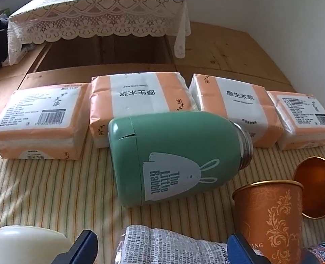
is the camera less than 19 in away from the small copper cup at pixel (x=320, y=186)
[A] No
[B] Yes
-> [B]
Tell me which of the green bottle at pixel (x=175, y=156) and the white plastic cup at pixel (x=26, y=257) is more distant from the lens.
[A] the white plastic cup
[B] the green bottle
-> [B]
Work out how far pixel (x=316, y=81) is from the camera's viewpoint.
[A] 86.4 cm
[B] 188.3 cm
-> [A]
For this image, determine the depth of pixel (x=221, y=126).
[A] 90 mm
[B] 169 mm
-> [B]
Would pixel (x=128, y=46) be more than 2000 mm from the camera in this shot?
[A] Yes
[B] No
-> [B]
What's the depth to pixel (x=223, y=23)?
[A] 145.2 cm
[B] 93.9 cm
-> [A]
